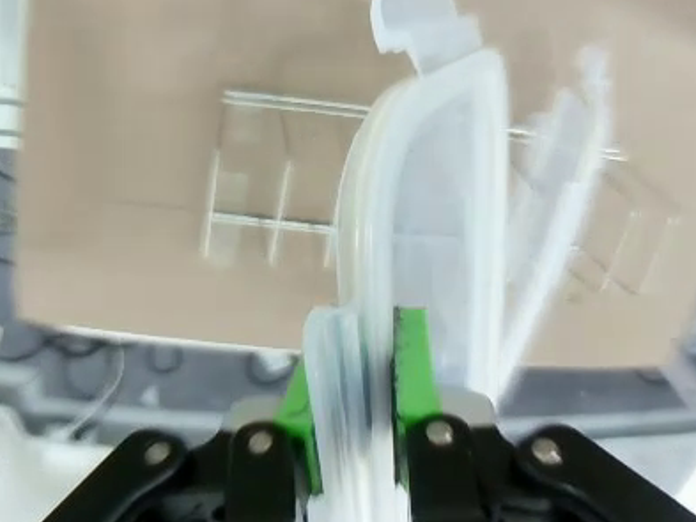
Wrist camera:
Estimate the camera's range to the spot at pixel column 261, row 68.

40.3 cm.

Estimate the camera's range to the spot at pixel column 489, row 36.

41.4 cm.

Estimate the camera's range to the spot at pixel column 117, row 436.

162.4 cm.

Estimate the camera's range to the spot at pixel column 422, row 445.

10.4 cm.

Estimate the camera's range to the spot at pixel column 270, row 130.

42.4 cm.

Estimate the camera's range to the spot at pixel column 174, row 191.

43.5 cm.

